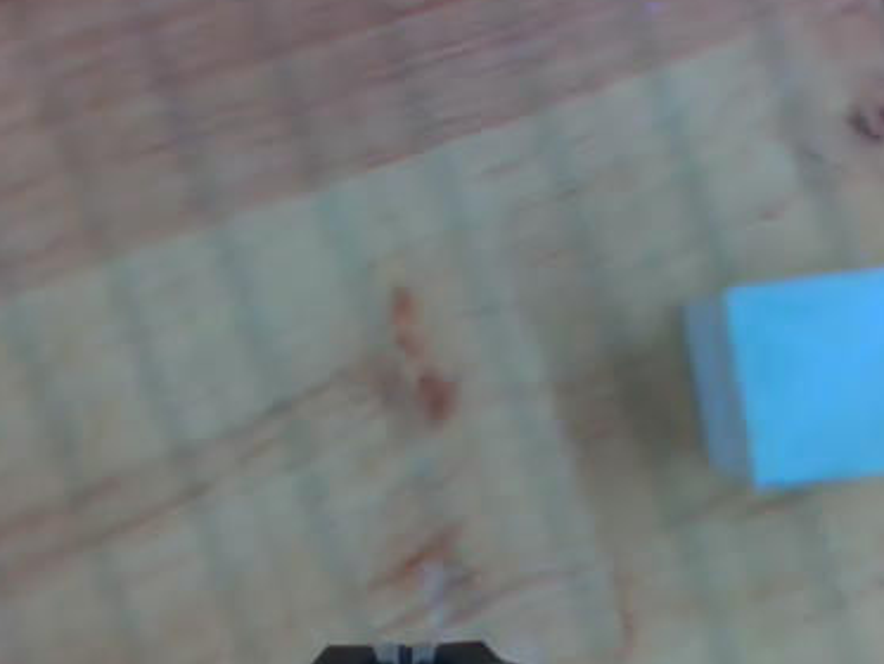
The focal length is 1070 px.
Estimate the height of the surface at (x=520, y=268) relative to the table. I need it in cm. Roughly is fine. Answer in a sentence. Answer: It's 0 centimeters up.
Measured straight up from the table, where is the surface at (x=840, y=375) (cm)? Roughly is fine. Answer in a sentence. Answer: It's 6 centimeters up.
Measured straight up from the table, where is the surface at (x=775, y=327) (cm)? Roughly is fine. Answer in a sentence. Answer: It's 6 centimeters up.
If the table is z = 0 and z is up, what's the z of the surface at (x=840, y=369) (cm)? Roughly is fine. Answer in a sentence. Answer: Its height is 6 centimeters.
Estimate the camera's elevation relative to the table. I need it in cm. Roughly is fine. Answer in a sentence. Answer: It's 38 centimeters up.
